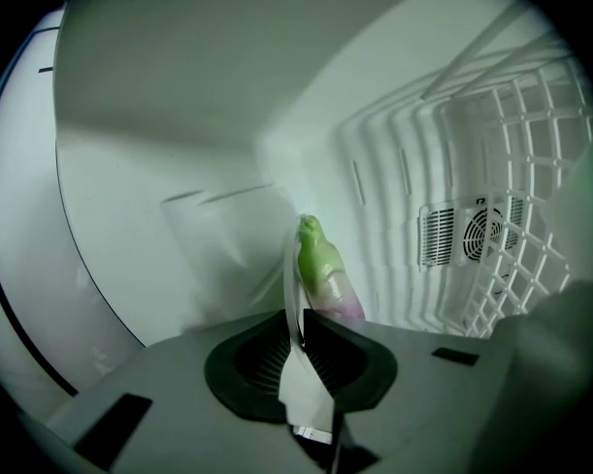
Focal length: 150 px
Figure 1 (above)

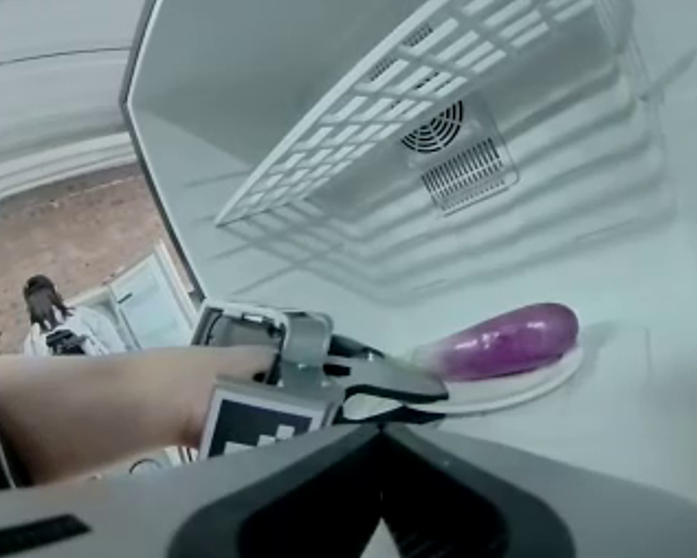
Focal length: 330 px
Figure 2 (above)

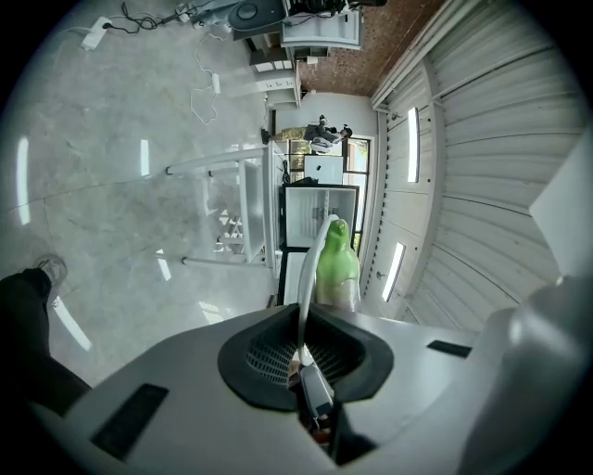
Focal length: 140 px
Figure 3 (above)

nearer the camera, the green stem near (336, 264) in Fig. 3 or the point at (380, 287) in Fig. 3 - The green stem near (336, 264) in Fig. 3.
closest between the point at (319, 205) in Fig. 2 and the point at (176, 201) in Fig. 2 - The point at (176, 201) in Fig. 2.
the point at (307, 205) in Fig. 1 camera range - 19.4 centimetres.
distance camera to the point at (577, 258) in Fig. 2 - 26.4 centimetres.
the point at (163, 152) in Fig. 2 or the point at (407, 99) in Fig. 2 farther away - The point at (163, 152) in Fig. 2.
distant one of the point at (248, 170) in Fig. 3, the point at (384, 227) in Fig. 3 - The point at (384, 227) in Fig. 3.
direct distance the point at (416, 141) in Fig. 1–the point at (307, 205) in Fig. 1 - 16.1 centimetres.
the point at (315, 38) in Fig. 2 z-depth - 30.5 centimetres.
